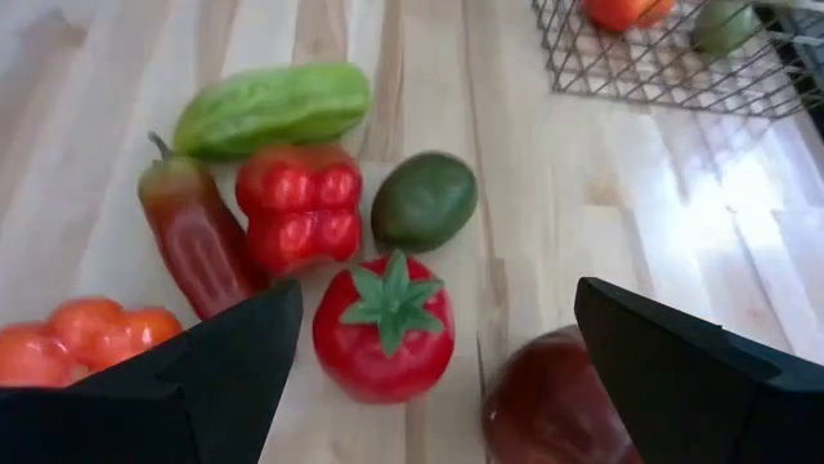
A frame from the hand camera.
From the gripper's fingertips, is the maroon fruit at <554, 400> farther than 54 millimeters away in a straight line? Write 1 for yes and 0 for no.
1
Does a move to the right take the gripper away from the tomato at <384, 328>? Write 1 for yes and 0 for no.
1
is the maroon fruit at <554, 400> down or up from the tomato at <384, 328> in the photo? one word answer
down
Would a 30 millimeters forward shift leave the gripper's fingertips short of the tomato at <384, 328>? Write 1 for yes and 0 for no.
1
